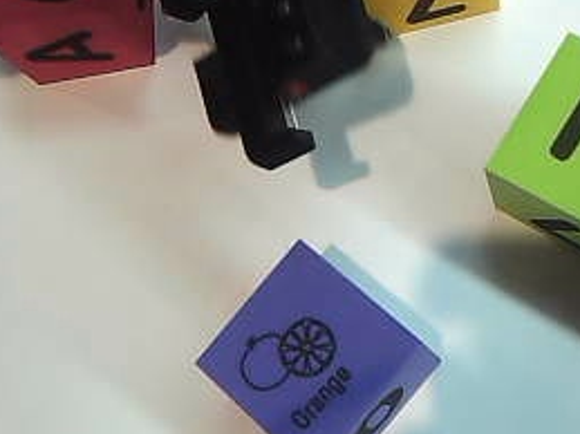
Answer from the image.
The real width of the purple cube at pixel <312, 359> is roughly 0.060 m.
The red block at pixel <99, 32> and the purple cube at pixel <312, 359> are 0.153 m apart.
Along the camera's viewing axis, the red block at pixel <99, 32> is 0.387 m out.
